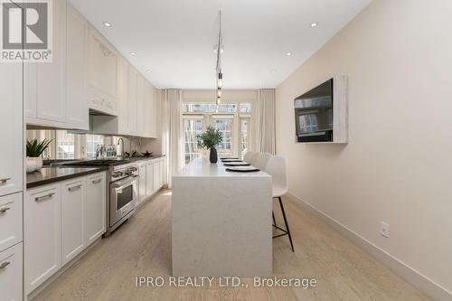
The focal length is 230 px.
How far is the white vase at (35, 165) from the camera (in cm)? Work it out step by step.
Opposite edges: (26, 164), (42, 164)
Actual size ≈ 15.1 cm
Size in pixels = 42 - 26 = 16 px
Distance from the camera = focal length × actual size / size in pixels = 230 × 15.1 / 16 = 217.1 cm
